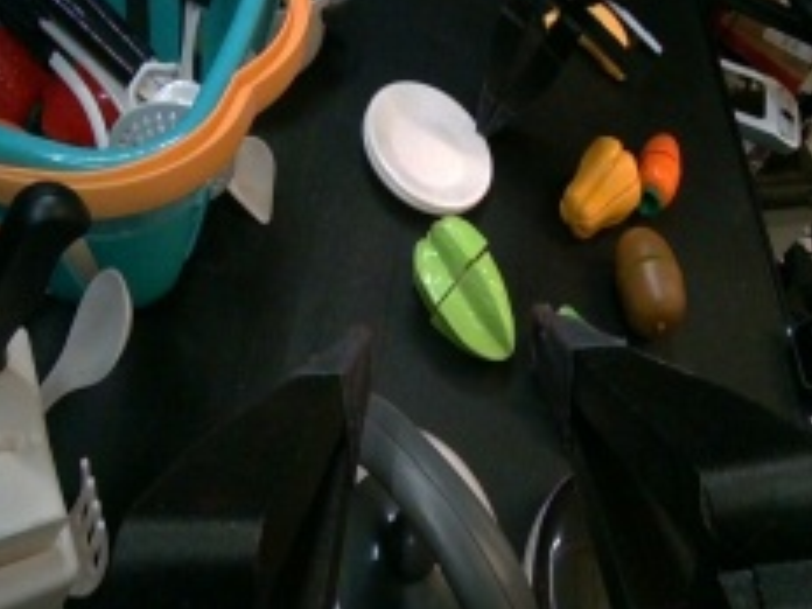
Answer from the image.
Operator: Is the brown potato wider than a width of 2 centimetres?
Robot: yes
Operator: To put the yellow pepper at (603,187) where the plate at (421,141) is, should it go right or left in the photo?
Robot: left
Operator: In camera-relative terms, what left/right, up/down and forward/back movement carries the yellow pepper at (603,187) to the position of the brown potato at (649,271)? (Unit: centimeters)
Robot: 2.4 centimetres right, 4.6 centimetres down and 2.6 centimetres back
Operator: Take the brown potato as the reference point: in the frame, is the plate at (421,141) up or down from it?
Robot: up
